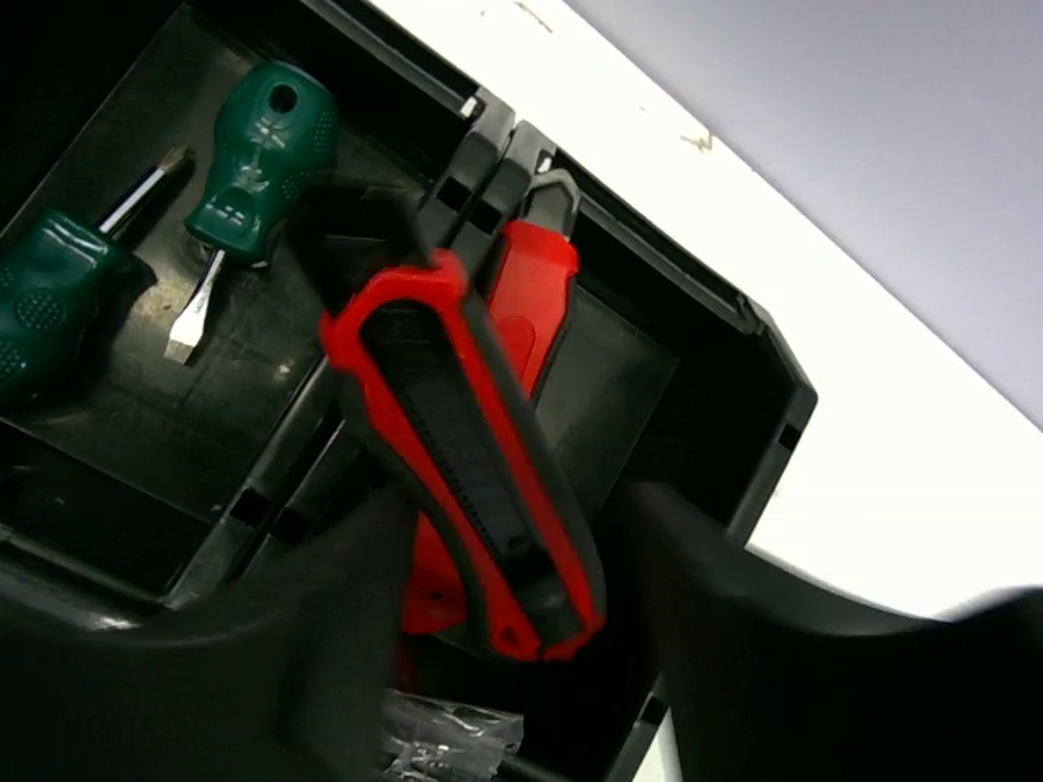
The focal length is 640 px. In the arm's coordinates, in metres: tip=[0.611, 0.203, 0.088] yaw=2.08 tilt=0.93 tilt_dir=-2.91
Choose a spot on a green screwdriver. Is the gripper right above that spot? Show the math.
Green screwdriver: at (62, 267)
Spot straight below the gripper: (520, 496)
Gap right in the image ≈ -0.110 m
Gap up in the image ≈ 0.061 m
Image right, in the arm's axes = (cos(yaw), sin(yaw)) = (cos(2.08), sin(2.08)) = (-0.487, 0.873)
Image up, in the arm's axes = (-sin(yaw), cos(yaw)) = (-0.873, -0.487)
Move = gap right × image right + gap up × image up = -0.110 × (-0.487, 0.873) + 0.061 × (-0.873, -0.487) = (0.000, -0.126) m
Target = tip + move = (0.611, 0.203) + (0.000, -0.126) = (0.611, 0.077) m
Length of the move = √(0.000² + (-0.126)²) = 0.126 m
Lined up (within 0.02 m)? 0.126 ≥ 0.02, so no
